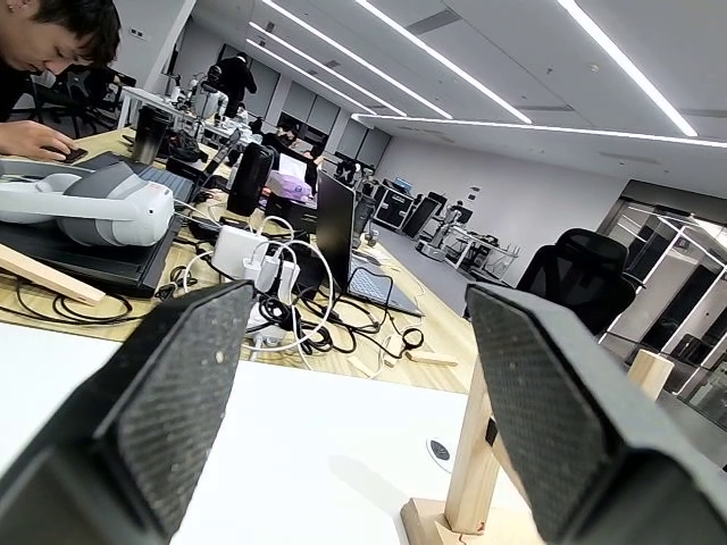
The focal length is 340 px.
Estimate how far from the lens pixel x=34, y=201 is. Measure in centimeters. Maybe 43.0 centimeters.
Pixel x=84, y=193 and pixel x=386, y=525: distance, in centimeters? Roughly 54.0 centimeters in a straight line.
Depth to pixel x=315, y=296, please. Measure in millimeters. About 740 millimeters.
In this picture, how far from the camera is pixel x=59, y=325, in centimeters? Looks like 38.0 centimeters.
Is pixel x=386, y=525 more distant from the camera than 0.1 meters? yes
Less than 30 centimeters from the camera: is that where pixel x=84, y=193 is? no
